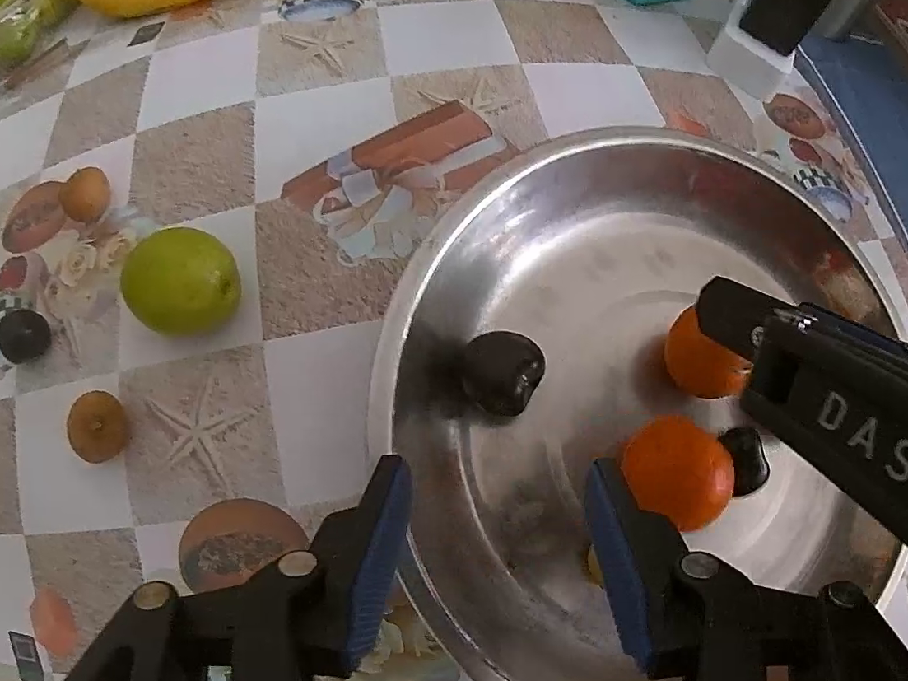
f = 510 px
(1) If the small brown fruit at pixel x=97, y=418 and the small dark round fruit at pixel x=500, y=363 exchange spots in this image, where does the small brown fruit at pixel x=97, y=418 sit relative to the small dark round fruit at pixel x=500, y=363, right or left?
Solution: right
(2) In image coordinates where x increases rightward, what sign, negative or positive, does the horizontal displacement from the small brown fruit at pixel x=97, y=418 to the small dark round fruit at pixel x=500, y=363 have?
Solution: positive
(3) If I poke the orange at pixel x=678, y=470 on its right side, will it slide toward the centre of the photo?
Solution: yes
